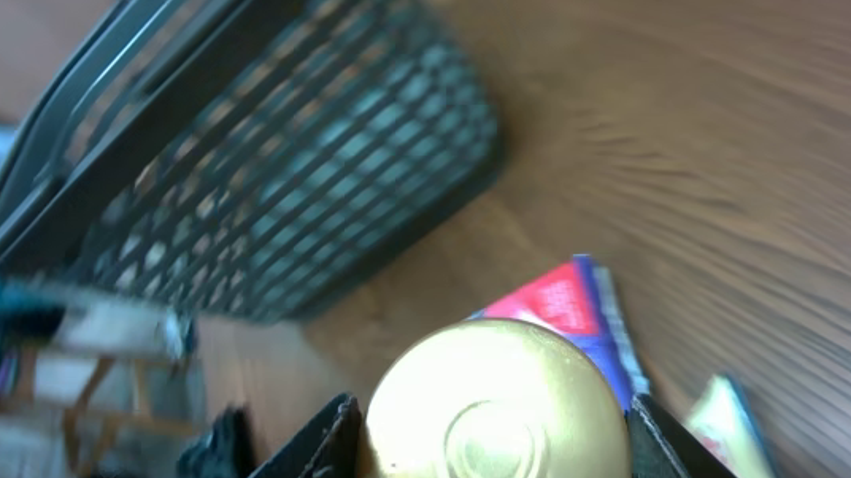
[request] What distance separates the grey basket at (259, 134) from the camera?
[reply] 0.363 m
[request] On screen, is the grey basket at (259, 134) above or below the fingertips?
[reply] above
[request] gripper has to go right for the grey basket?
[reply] no
